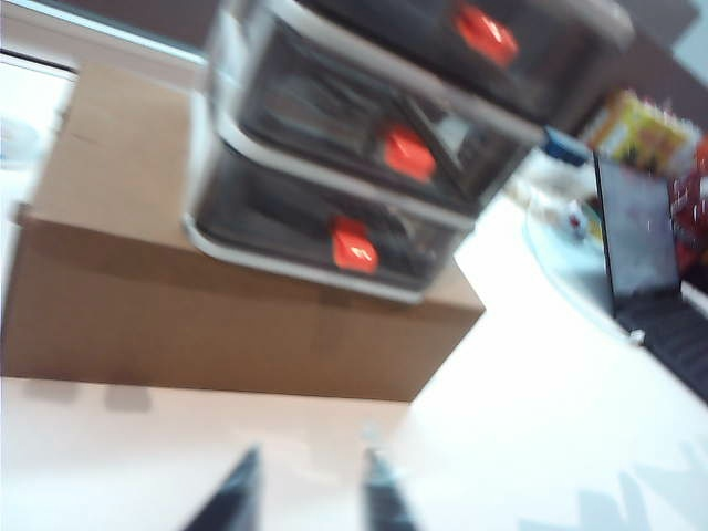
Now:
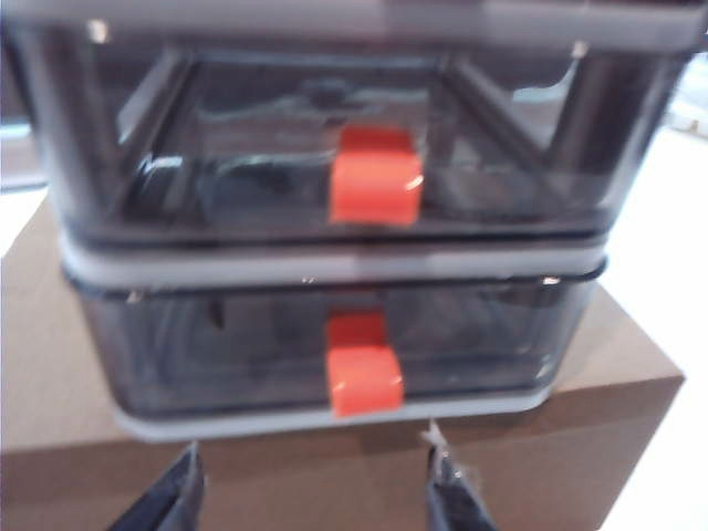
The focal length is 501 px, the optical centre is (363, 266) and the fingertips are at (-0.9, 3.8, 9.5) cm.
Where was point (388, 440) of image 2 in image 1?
[335, 299]
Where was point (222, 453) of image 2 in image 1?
[247, 278]
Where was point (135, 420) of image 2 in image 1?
[206, 241]
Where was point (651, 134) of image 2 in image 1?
[504, 181]
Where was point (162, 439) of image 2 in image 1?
[220, 258]
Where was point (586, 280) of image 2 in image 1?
[461, 237]
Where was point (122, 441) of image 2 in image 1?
[195, 251]
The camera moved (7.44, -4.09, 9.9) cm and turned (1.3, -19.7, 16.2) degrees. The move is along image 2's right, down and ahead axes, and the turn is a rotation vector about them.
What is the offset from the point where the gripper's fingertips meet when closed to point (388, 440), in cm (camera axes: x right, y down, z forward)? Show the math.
Same point in image 1: (335, 299)
Lens distortion: small
Corrected for the turn = (335, 299) rotated by (-1.3, 19.7, -16.2) degrees = (522, 294)
Parallax in y = 294 - 440 = -146 px
Pixels from centre = 294 - 266 = 28 px
Depth = (focal length * move down - pixels from centre * move ahead) / parallax = (501 * (-4.09) - 28 * 9.9) / (-146) = (-2049.09 - 277.2) / (-146) = -2326.29 / (-146) = 15.9 cm
Right of the camera = (x - centre x) * depth / focal length = (388 - 363) * 15.9 / 501 = 0.8 cm
Down from the camera = (y - centre y) * depth / focal length = (440 - 266) * 15.9 / 501 = 5.5 cm
From the fingertips = (right, down, depth) - fingertips = (0.8, 5.5, 15.9) - (-0.9, 3.8, 9.5) = (1.7, 1.7, 6.4) cm
Would the fingertips close on that exact spot? no
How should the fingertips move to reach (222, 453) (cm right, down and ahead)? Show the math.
Same point in image 1: (247, 278)
Lens distortion: small
Corrected for the turn = (247, 278) rotated by (-1.3, 19.7, -16.2) degrees = (429, 296)
Parallax in x = 429 - 222 = 207 px
Pixels from centre = 429 - 363 = 66 px
Depth = (focal length * move right - pixels from centre * move ahead) / parallax = (501 * 7.44 - 66 * 9.9) / 207 = (3727.44 - 653.4) / 207 = 3074.04 / 207 = 14.9 cm
Right of the camera = (x - centre x) * depth / focal length = (222 - 363) * 14.9 / 501 = -4.2 cm
Down from the camera = (y - centre y) * depth / focal length = (453 - 266) * 14.9 / 501 = 5.6 cm
From the fingertips = (right, down, depth) - fingertips = (-4.2, 5.6, 14.9) - (-0.9, 3.8, 9.5) = (-3.3, 1.8, 5.4) cm
Would the fingertips close on that exact spot? no
